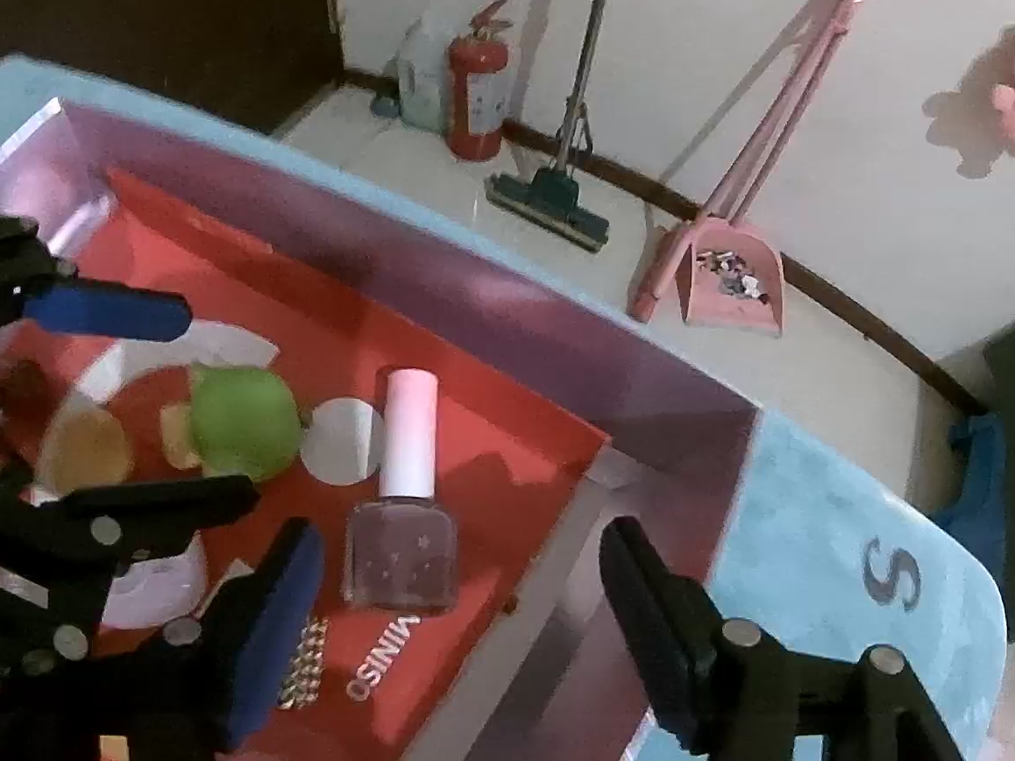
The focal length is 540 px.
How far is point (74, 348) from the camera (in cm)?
19.9
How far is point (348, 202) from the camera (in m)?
0.147
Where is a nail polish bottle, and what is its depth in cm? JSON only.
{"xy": [401, 538], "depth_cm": 15.2}
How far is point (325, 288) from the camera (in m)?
0.184
